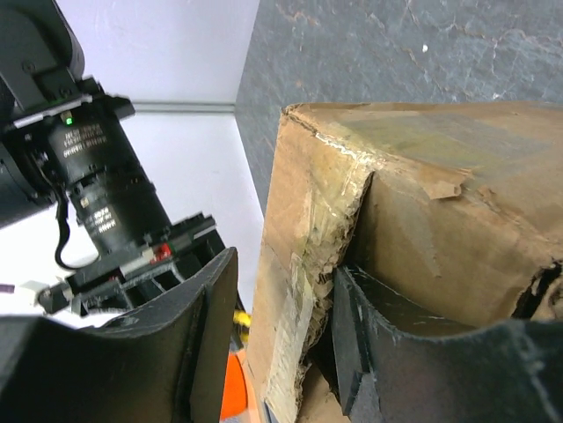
1. Where along the depth axis is point (383, 71), counting from the camera? Give it in cm.
40.7 cm from the camera.
2. Where along the depth axis is point (390, 275), counting from the camera? Give it in cm.
11.0 cm from the camera.
3. Where along the depth axis is point (330, 133), counting from the camera? Give it in cm.
11.5 cm from the camera.
